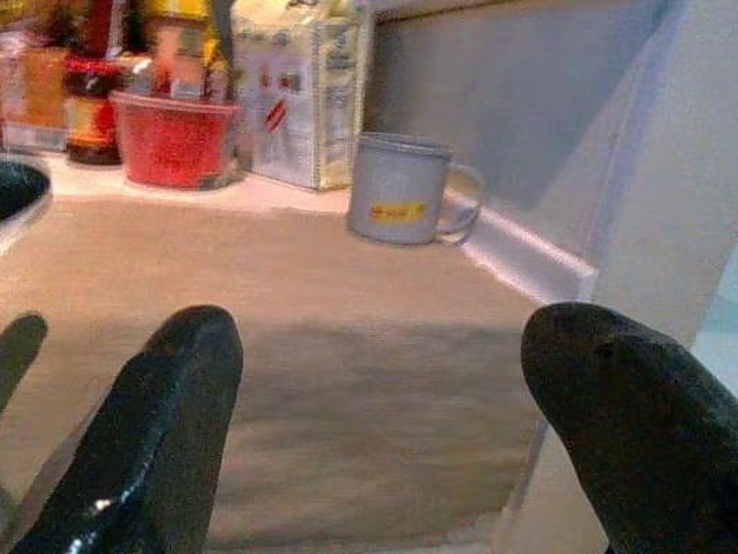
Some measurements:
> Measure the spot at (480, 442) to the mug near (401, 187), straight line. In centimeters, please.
Around 20.2 centimetres
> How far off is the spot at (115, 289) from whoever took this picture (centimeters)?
Around 30.2 centimetres
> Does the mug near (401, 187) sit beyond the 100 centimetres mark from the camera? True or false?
False
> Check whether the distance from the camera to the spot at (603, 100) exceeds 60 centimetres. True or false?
False
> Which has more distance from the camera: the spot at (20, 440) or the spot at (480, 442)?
The spot at (480, 442)
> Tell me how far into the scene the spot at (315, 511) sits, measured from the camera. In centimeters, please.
Around 36.7 centimetres
